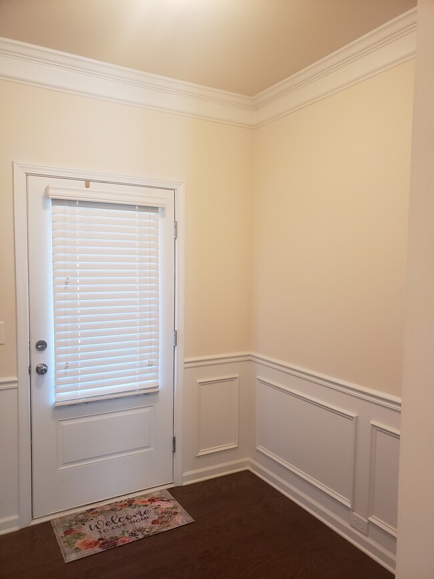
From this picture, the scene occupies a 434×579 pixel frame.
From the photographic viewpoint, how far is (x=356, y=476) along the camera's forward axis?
95.6 inches

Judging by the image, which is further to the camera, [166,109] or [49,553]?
[166,109]

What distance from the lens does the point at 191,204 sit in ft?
10.1

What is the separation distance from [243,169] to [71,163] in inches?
50.8

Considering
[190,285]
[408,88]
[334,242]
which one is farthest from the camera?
[190,285]

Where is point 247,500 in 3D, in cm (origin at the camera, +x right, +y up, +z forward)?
(21, -145, 290)

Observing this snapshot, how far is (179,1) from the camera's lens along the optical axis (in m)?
1.99

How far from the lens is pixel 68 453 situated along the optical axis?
2727 millimetres

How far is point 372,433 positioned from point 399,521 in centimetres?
145

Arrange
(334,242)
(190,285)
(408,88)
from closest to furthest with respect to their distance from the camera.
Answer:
(408,88) → (334,242) → (190,285)

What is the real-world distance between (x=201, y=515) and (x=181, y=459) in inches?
18.7

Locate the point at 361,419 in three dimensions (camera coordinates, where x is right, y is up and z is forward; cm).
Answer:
(82, -74, 240)

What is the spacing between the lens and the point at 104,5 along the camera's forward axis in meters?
2.01

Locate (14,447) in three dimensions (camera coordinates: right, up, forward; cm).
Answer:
(-123, -96, 255)

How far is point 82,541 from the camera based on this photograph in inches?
95.6

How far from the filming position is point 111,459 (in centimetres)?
287

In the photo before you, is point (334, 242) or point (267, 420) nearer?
point (334, 242)

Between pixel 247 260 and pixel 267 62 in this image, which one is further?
pixel 247 260

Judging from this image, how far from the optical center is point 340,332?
2.55 meters

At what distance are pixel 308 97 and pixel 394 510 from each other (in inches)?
97.5

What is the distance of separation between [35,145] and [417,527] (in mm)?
2622

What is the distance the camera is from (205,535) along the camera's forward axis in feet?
8.26

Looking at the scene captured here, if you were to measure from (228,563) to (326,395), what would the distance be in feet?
3.57
